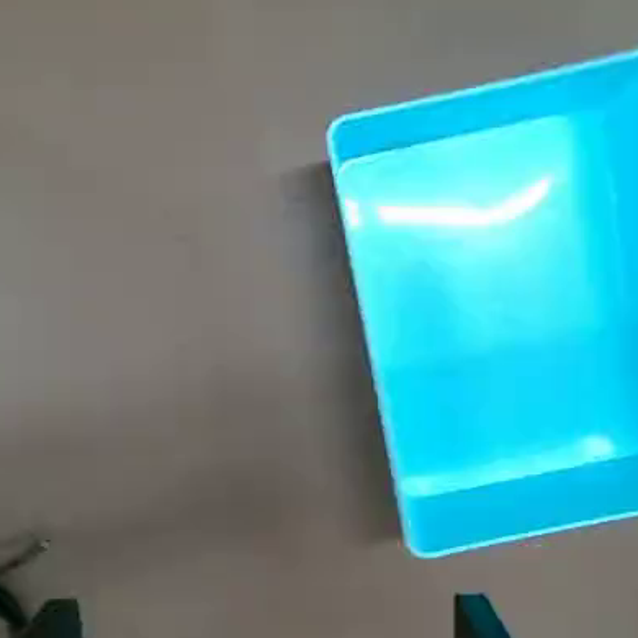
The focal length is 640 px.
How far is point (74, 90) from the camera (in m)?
0.521
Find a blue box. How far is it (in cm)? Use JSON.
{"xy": [539, 295], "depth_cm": 53.9}
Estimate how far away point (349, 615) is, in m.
0.583
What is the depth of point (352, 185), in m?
0.528
